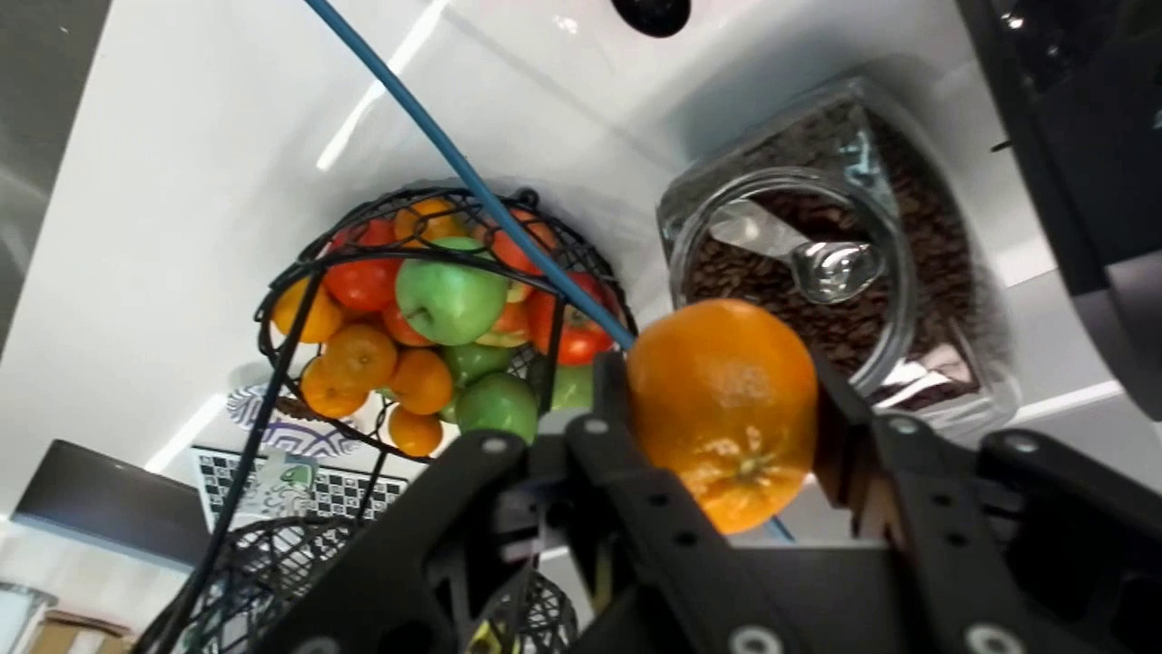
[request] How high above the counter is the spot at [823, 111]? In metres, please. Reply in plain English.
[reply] Measured up from the counter, the spot at [823, 111] is at 0.066 m.
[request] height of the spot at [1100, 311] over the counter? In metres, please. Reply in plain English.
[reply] Relative to the counter, the height of the spot at [1100, 311] is 0.212 m.
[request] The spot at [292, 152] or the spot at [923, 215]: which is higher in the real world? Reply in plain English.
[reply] Of the spot at [292, 152] and the spot at [923, 215], the spot at [923, 215] is higher.
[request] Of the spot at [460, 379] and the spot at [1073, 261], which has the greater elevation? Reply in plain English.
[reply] Of the spot at [460, 379] and the spot at [1073, 261], the spot at [1073, 261] is higher.
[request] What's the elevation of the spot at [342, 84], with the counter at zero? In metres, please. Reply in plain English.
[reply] Measured up from the counter, the spot at [342, 84] is at 0.000 m.
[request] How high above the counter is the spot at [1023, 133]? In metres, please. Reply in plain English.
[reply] Measured up from the counter, the spot at [1023, 133] is at 0.147 m.
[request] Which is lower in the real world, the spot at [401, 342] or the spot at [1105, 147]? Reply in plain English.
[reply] The one that's lower is the spot at [401, 342].
